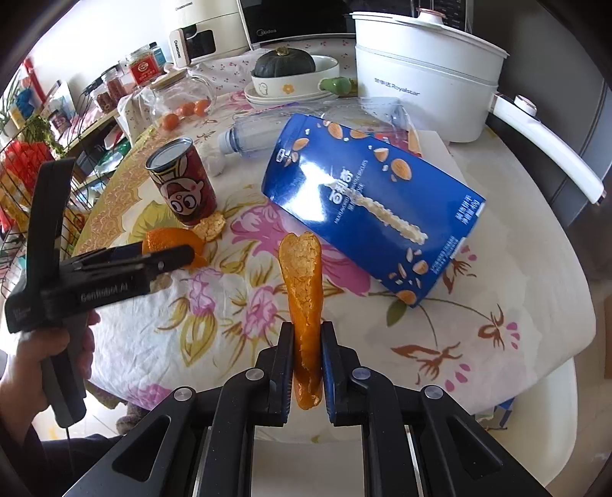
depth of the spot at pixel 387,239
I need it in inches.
6.1 inches.
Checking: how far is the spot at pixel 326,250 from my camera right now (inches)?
7.8 inches.
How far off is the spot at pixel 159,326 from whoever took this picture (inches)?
7.2 inches.
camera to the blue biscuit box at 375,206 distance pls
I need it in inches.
6.1 inches.
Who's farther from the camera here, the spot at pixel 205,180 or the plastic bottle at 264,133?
The plastic bottle at 264,133.
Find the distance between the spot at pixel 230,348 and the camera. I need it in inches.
6.7 inches.
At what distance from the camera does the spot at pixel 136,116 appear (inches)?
17.6 inches.
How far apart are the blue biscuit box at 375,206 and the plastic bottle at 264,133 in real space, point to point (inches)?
7.1 inches.
